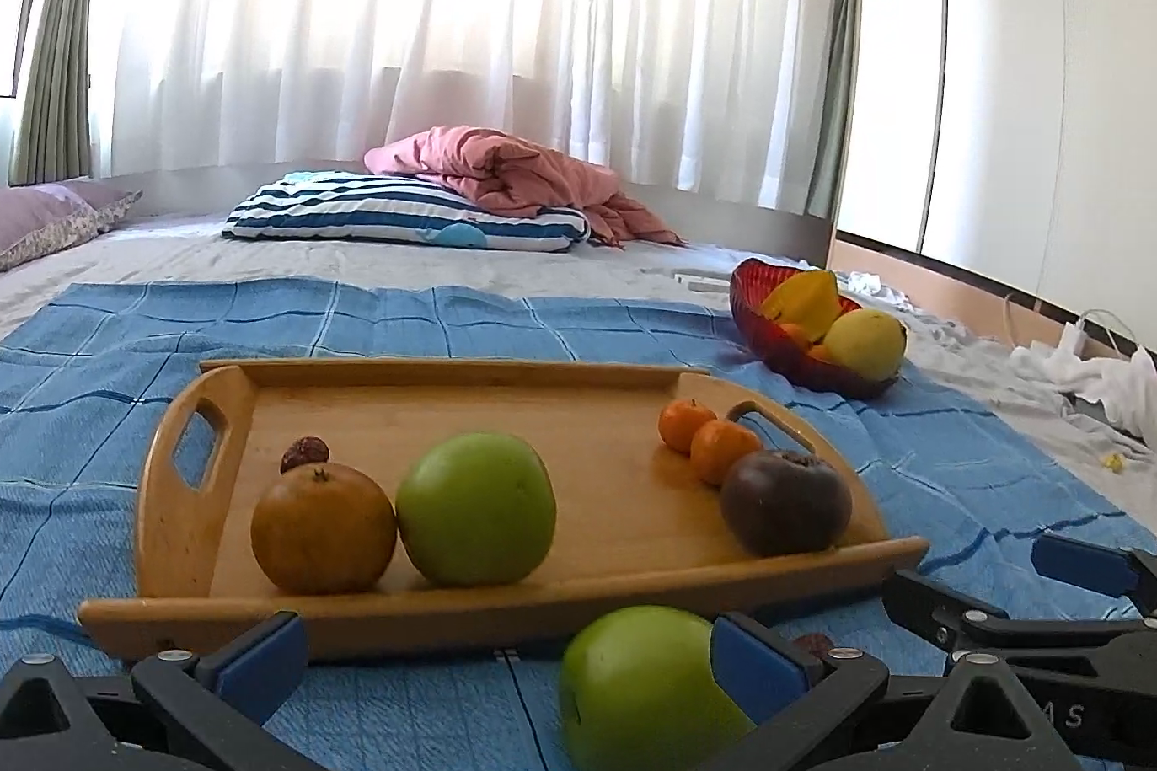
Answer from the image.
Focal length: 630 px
One person says the brown-orange fruit @ (322, 527) is left of the dark purple fruit @ (785, 501) in the camera view; another says right. Which word did the correct person use: left or right? Left
If some code reports x(the green apple) > x(the dark purple fruit @ (785, 501)) for this photo, which way across the image, right or left, does its x-axis run? Left
Which side, right or left, should the arm veer to avoid clipping the red bowl @ (769, 337)? Left
